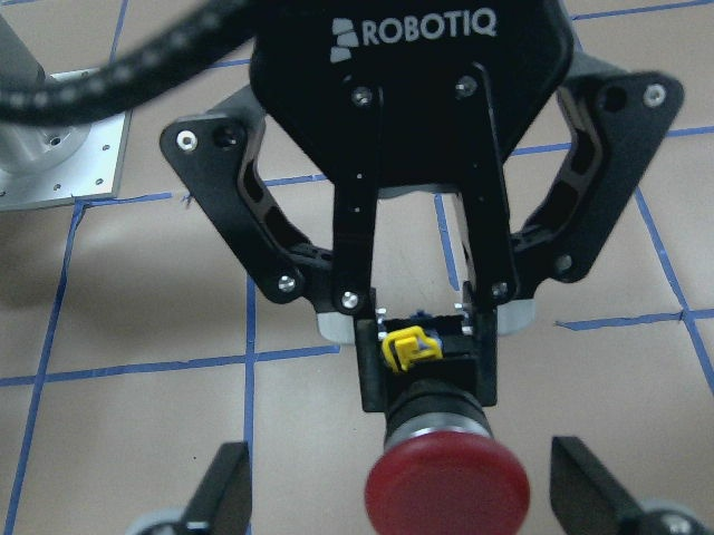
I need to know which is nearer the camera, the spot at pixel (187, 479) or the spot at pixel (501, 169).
the spot at pixel (501, 169)
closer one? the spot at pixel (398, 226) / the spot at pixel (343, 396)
the spot at pixel (343, 396)
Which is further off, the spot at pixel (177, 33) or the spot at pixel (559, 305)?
the spot at pixel (559, 305)
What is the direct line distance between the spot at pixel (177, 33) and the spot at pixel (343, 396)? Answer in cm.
about 48.0 centimetres
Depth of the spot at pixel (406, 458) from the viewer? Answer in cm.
about 12.6 centimetres
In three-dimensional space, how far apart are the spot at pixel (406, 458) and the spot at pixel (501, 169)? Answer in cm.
about 8.0 centimetres
